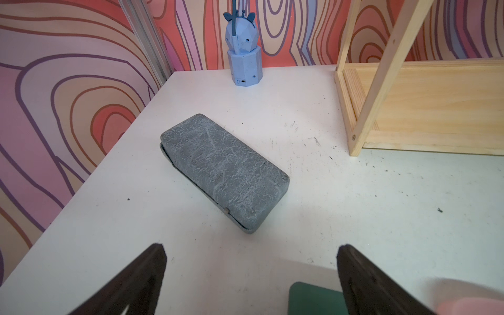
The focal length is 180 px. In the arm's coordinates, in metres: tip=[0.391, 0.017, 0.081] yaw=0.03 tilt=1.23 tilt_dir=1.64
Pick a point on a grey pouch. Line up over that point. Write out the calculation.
Grey pouch: pixel (245, 185)
Going straight down, the gripper lands at: (261, 282)
Error right in the picture ≈ -0.011 m
Error up in the picture ≈ 0.070 m
Picture right, in the arm's axes = (cos(yaw), sin(yaw)) = (cos(0.03), sin(0.03)) = (1.000, 0.030)
Picture up, in the arm's axes = (-sin(yaw), cos(yaw)) = (-0.030, 1.000)
Move = error right × picture right + error up × picture up = -0.011 × (1.000, 0.030) + 0.070 × (-0.030, 1.000) = (-0.013, 0.070) m
Target = tip + move = (0.391, 0.017) + (-0.013, 0.070) = (0.378, 0.087) m
Length of the move = √((-0.013)² + 0.070²) = 0.071 m
Lined up already (within 0.02 m)? 0.071 ≥ 0.02, so no
